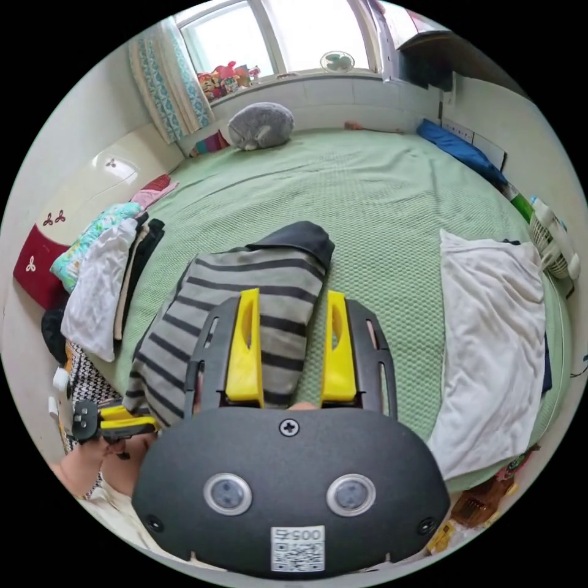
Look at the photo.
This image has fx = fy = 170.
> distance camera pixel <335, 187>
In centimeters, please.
Around 33.4 cm
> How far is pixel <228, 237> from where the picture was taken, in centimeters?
Around 32.6 cm
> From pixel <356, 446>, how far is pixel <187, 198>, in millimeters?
Around 809 mm
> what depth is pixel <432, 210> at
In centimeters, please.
Around 25.0 cm
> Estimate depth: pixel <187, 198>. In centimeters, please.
Around 53.5 cm
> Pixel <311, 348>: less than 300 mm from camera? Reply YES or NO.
YES
